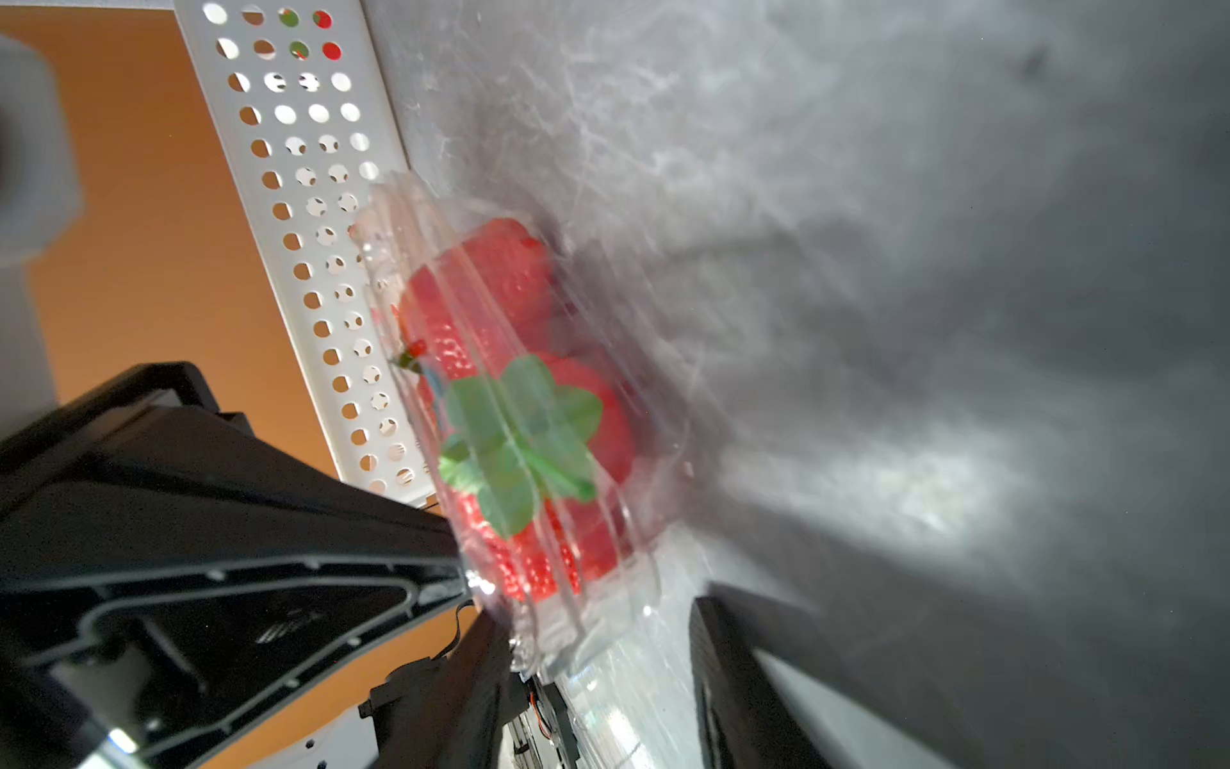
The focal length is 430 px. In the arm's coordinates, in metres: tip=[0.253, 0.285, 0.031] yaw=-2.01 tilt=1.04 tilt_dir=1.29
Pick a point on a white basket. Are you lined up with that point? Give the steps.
White basket: pixel (296, 100)
Going straight down, the gripper lands at: (606, 622)
Offset right in the image ≈ -0.262 m
Offset up in the image ≈ 0.079 m
Image right, in the arm's axes = (cos(yaw), sin(yaw)) = (cos(-2.01), sin(-2.01)) = (-0.425, -0.905)
Image up, in the arm's axes = (-sin(yaw), cos(yaw)) = (0.905, -0.425)
Move = offset right × image right + offset up × image up = -0.262 × (-0.425, -0.905) + 0.079 × (0.905, -0.425) = (0.183, 0.204) m
Target = tip + move = (0.253, 0.285) + (0.183, 0.204) = (0.436, 0.489) m
Distance to move = √(0.183² + 0.204²) = 0.274 m
Lined up (within 0.02 m)? 0.274 ≥ 0.02, so no
